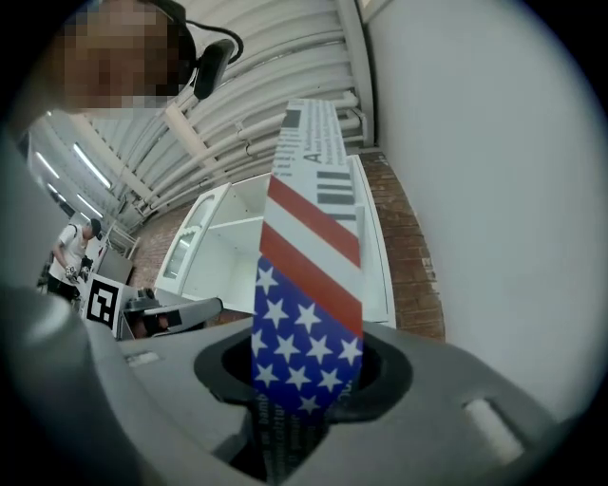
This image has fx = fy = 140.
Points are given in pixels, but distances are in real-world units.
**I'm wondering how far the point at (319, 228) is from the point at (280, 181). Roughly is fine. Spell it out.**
Four centimetres.

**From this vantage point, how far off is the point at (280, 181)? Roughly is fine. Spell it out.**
Eight centimetres.

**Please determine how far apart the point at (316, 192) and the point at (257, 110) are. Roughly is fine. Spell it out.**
One hundred ninety centimetres.

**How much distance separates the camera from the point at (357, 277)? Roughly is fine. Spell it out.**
Seven centimetres.

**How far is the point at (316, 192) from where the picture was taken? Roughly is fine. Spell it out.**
Eight centimetres.

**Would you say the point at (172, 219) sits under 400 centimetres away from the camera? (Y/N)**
Y.

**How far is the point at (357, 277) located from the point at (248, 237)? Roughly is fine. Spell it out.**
Sixty-eight centimetres.

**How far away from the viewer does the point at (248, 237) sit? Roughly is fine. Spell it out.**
Sixty-seven centimetres.

